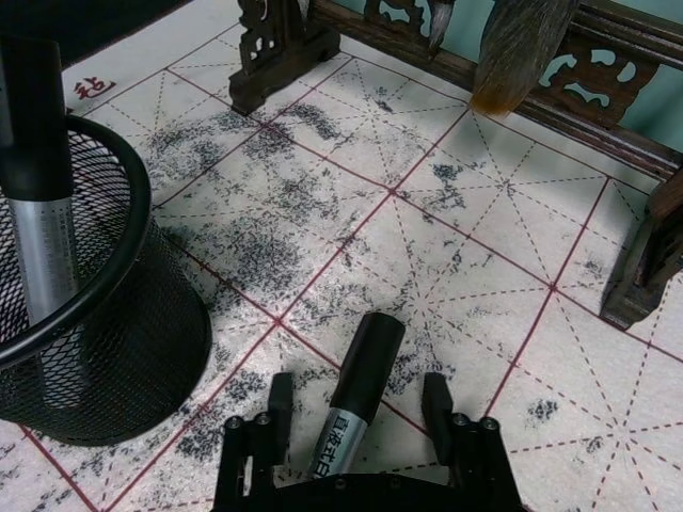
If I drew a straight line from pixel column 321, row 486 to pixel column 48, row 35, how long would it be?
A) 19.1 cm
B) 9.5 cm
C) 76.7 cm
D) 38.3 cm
D
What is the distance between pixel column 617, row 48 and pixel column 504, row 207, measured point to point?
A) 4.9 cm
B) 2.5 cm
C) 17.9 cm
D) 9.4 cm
D
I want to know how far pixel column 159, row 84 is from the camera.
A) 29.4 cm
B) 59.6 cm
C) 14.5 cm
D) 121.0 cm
A
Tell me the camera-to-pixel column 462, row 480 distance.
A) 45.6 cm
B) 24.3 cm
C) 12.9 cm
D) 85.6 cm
C
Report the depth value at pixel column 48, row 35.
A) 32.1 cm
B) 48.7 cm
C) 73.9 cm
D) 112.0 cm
A
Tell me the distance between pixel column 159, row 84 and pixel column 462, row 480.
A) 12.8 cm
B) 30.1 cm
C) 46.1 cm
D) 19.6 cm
B
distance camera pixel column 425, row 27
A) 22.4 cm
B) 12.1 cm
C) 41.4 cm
A
